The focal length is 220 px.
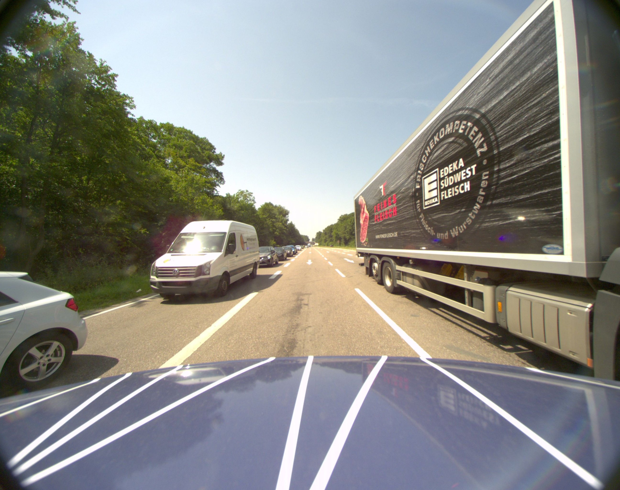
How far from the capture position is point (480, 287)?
11.8ft

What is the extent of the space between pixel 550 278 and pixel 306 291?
6.35 meters

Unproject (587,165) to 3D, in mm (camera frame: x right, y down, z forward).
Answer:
(2241, -662, 1766)

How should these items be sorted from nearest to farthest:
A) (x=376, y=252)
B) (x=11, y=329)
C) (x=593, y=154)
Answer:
1. (x=593, y=154)
2. (x=11, y=329)
3. (x=376, y=252)

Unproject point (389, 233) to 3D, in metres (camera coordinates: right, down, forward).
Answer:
(2.12, -0.37, 5.90)

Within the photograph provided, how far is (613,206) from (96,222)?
18.5 m

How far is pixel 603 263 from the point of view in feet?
5.83

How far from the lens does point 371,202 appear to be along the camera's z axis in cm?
755

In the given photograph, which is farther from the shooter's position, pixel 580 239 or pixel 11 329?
pixel 11 329

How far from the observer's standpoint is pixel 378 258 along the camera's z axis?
7.05 meters

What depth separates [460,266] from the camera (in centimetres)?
333

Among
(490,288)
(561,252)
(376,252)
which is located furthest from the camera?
(376,252)

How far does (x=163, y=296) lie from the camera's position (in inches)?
231

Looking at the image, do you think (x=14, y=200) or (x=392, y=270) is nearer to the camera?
(x=392, y=270)

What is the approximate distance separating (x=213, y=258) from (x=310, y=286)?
12.4 feet

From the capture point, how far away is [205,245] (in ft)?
31.3

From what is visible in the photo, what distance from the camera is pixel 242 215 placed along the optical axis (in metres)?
40.4

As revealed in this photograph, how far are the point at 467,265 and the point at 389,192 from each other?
3.28 m

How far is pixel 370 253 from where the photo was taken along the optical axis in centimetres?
816

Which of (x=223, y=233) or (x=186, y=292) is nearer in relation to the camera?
(x=186, y=292)

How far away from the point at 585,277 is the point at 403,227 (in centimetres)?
342

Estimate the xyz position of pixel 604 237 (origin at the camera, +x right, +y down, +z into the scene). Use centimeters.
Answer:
(242, -8, 179)

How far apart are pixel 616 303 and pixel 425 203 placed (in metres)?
2.73
